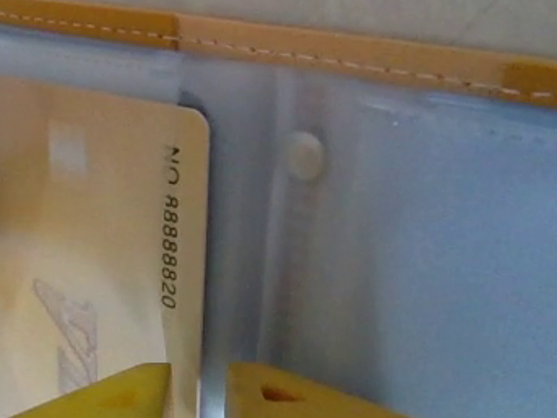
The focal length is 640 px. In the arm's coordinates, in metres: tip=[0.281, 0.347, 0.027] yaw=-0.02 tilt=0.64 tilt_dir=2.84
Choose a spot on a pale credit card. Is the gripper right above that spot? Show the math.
Pale credit card: pixel (82, 236)
Going straight down, the gripper lands at: (235, 363)
Offset right in the image ~ -0.030 m
Offset up in the image ~ 0.014 m
Image right, in the arm's axes = (cos(yaw), sin(yaw)) = (cos(-0.02), sin(-0.02)) = (1.000, -0.020)
Image up, in the arm's axes = (-sin(yaw), cos(yaw)) = (0.020, 1.000)
Move = offset right * image right + offset up * image up = -0.030 * (1.000, -0.020) + 0.014 * (0.020, 1.000) = (-0.030, 0.015) m
Goal = tip + move = (0.281, 0.347) + (-0.030, 0.015) = (0.251, 0.362) m
Distance to move = sqrt((-0.030)**2 + 0.015**2) = 0.034 m
Lined up (within 0.02 m)? 0.034 >= 0.02, so no
